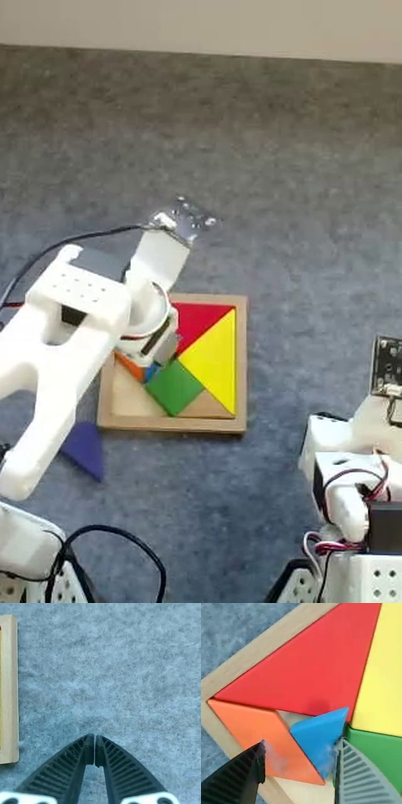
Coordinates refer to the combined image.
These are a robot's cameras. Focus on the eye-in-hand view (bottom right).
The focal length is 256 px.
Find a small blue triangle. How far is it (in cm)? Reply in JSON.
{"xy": [318, 734], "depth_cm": 12.2}
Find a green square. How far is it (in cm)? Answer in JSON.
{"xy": [384, 750], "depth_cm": 12.4}
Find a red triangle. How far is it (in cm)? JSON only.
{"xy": [318, 665], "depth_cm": 11.6}
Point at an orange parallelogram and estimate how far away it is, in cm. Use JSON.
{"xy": [250, 726], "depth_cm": 12.6}
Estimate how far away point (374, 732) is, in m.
0.124
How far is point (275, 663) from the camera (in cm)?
11.7
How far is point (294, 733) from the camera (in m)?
0.123
